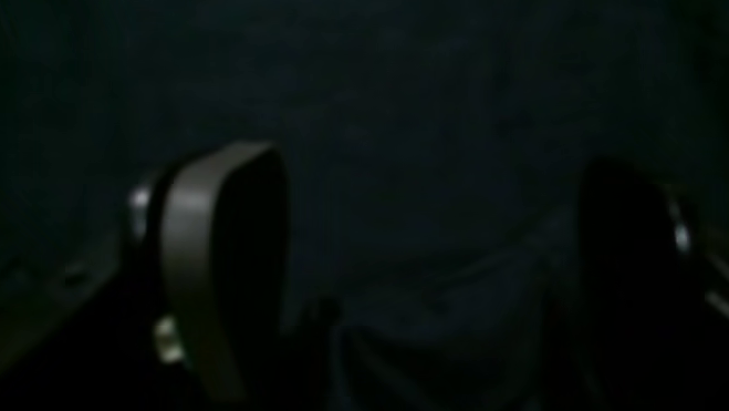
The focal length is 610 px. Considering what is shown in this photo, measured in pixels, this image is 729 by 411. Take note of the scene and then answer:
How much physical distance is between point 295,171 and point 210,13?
0.065m

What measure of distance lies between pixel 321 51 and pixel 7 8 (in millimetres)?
105

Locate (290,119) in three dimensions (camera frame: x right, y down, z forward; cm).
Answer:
(-2.4, -2.9, 20.9)

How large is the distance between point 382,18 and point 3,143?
130 millimetres

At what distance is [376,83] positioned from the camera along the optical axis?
0.701 feet

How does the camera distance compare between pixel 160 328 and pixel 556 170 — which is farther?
pixel 556 170

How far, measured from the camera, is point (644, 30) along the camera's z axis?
0.221 m

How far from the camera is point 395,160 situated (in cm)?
20.5

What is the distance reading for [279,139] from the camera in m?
0.206

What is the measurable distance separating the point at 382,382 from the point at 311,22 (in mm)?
126

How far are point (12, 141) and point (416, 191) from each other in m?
0.129

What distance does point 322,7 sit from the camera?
0.221 m

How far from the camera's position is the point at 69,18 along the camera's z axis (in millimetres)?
217

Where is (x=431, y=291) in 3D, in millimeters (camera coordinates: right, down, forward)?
(22, 27, 188)

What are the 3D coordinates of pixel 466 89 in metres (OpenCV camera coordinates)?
(0.037, -0.041, 0.214)

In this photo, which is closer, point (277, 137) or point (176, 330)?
point (176, 330)

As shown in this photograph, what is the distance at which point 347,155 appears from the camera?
20.6cm

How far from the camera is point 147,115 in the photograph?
20.8cm

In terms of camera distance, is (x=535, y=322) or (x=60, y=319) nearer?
(x=60, y=319)

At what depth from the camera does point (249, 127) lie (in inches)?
8.17
